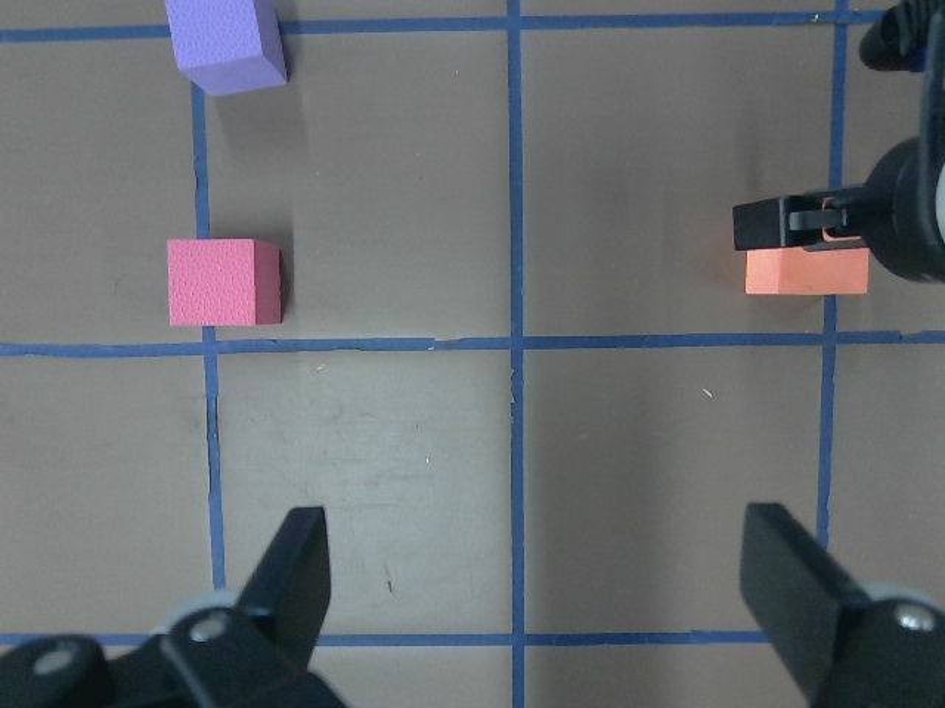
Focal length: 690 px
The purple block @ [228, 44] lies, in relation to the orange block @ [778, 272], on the left side of it in the image.
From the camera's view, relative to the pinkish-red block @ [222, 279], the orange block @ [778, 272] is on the right.
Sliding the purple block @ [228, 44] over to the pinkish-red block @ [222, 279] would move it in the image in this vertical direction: down.
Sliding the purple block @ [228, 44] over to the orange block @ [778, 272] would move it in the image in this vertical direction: down.
